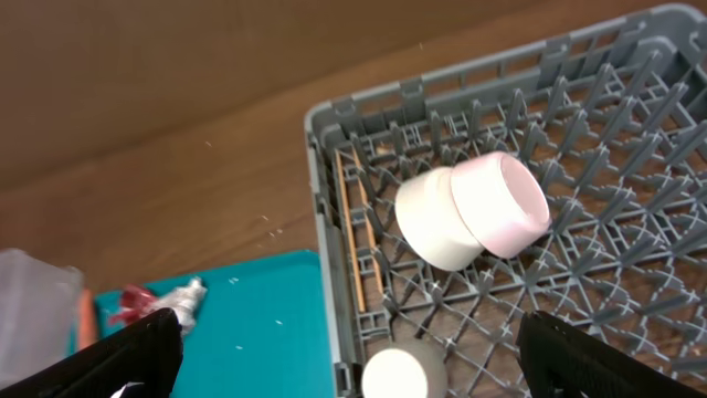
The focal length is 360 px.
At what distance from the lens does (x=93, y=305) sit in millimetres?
536

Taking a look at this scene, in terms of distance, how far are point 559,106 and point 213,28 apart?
51.7 cm

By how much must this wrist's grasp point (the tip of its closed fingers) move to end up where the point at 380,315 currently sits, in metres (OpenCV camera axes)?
(0.038, 0.112, 0.350)

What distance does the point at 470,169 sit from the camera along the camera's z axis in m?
0.38

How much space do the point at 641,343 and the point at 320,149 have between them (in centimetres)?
41.9

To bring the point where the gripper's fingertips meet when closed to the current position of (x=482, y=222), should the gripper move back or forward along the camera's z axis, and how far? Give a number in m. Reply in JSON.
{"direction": "forward", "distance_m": 0.260}

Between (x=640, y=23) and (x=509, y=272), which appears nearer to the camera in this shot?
(x=509, y=272)

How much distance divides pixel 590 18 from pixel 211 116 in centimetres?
68.1

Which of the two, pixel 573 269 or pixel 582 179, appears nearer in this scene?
pixel 573 269

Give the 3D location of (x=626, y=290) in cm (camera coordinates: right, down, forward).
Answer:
(30.6, 10.2, 39.2)

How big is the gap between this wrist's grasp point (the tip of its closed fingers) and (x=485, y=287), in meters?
0.35

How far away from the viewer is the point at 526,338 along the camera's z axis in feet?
0.30

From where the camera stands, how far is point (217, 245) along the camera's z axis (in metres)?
0.56

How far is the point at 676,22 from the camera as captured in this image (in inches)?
17.31

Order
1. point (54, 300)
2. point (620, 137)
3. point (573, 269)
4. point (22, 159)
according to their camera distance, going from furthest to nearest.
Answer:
point (22, 159) → point (54, 300) → point (620, 137) → point (573, 269)

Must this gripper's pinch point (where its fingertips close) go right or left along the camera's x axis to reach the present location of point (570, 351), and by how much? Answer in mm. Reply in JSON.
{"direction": "right", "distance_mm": 46}

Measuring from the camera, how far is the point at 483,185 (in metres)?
0.36

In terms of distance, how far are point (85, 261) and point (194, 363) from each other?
0.984 ft

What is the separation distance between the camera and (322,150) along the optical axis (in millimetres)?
510

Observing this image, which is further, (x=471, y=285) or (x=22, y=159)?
(x=22, y=159)

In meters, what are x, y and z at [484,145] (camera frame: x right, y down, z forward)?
(0.184, -0.072, 0.491)

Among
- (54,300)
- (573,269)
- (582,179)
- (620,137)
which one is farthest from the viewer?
(54,300)

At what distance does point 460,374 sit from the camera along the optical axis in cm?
39.9

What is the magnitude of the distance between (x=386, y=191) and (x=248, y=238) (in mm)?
223

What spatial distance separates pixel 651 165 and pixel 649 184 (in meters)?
0.03

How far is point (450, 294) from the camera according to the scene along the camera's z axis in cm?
43.5

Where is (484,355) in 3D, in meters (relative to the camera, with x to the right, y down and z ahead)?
(0.151, 0.177, 0.400)
